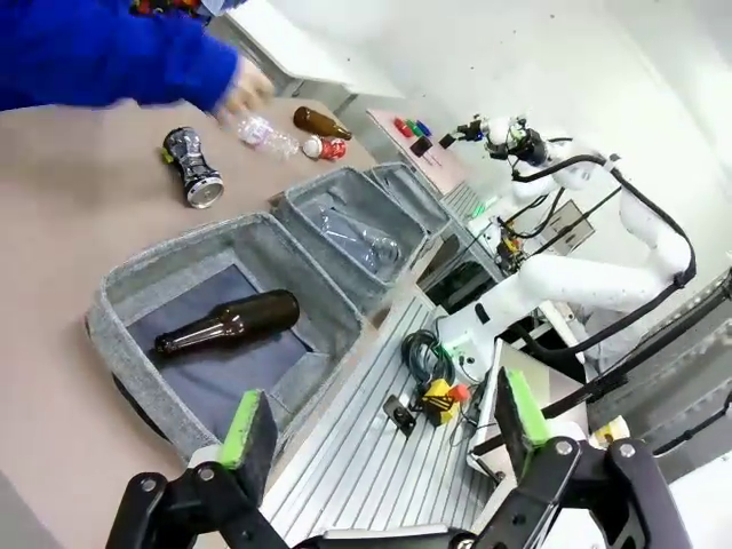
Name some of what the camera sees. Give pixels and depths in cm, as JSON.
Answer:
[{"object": "dark can", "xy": [191, 168], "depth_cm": 54.8}]

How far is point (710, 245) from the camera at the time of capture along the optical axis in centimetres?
305.1

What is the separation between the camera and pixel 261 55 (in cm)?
134.1

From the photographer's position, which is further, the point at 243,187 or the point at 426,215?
the point at 426,215

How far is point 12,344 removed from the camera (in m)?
0.277

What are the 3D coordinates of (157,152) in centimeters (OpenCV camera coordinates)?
(-32.5, -19.9, 56.8)

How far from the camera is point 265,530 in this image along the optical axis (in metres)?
0.082

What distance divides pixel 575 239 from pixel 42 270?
3.430m

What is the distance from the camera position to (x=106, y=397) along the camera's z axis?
32.7 centimetres

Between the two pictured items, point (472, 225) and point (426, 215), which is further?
point (472, 225)

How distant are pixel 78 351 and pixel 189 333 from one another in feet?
0.391

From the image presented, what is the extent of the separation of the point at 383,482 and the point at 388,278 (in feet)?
1.245

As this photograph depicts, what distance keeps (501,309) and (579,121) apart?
302.3cm

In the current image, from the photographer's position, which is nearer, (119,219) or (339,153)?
(119,219)

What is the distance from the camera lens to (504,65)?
3.200 metres

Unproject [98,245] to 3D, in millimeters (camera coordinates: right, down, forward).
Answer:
(-309, -41, 410)

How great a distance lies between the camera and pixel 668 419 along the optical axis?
2.646 meters

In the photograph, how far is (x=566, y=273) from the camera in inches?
35.81
